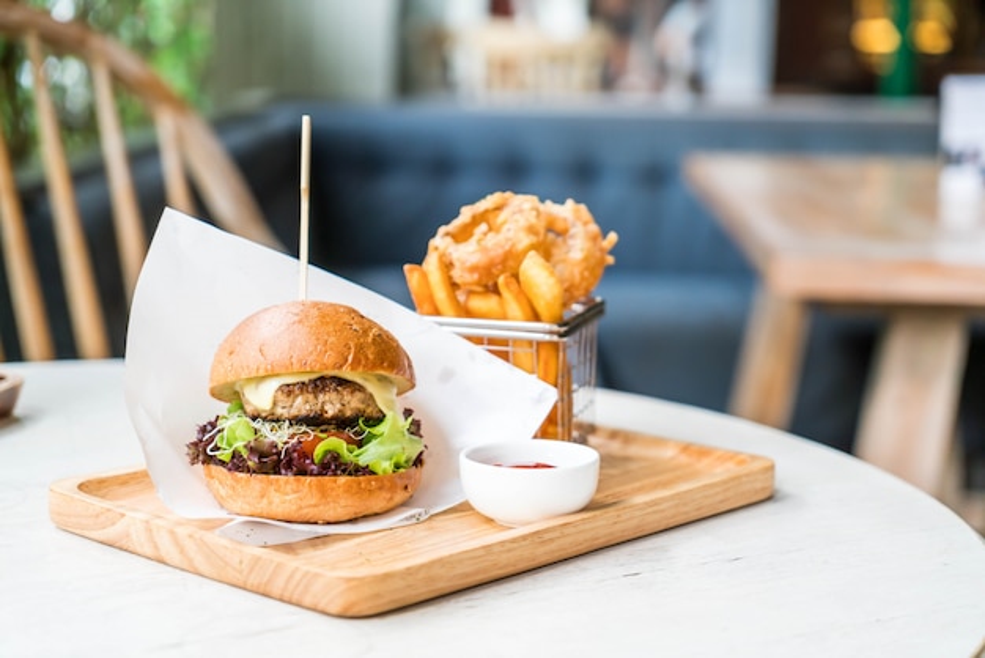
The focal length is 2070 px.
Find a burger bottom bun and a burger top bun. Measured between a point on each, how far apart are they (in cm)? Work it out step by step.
Burger bottom bun: at (310, 495), depth ≈ 100.0 cm
Burger top bun: at (307, 347), depth ≈ 102.4 cm
Difference across the image ≈ 7.1 cm
Depth difference = 102.4 - 100.0 = 2.4 cm
Straight-line distance = √(difference across the image² + depth difference²) = √(7.1² + 2.4²) = 7.5 cm
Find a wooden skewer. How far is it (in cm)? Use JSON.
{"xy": [304, 207], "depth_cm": 103.8}
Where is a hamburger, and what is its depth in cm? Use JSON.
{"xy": [310, 417], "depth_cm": 103.8}
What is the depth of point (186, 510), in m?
1.02
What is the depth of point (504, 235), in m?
1.16
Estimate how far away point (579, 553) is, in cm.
101.4
